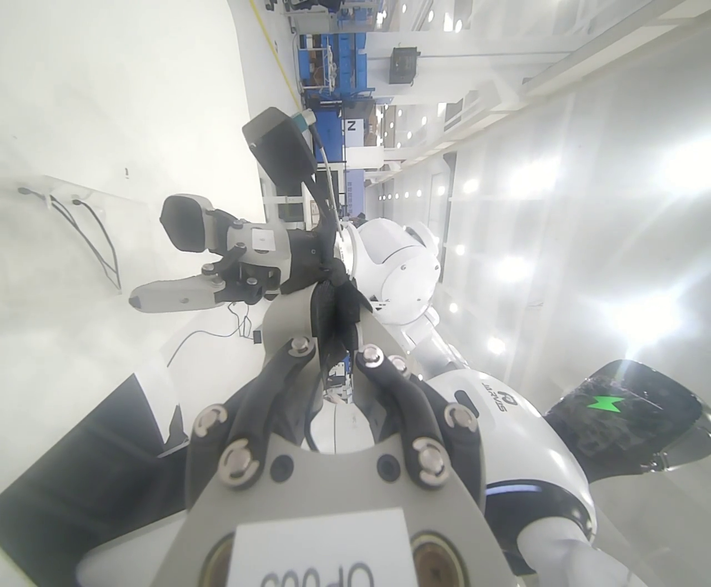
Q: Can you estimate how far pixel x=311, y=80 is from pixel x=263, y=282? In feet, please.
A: about 21.1ft
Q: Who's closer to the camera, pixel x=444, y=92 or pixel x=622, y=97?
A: pixel x=622, y=97
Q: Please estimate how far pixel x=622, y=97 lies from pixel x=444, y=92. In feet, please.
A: about 8.5ft
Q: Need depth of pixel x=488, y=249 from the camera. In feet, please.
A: about 15.4ft
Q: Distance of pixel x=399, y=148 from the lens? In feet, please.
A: about 20.7ft
